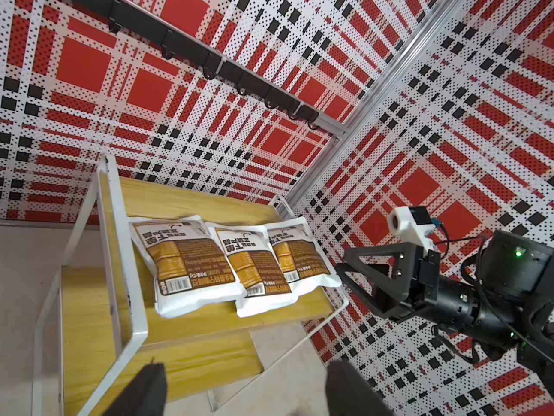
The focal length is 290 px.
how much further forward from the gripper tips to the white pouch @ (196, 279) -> Approx. 14.9 centimeters.
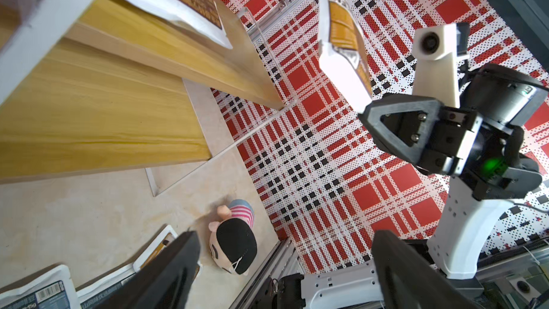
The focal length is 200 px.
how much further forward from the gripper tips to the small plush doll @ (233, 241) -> Approx. 22.9 centimeters.
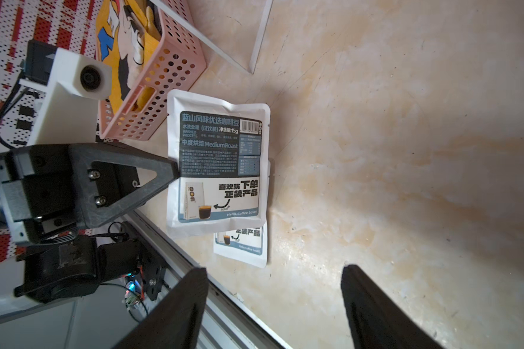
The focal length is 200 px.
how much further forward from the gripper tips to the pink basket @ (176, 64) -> Approx. 30.3 centimeters.
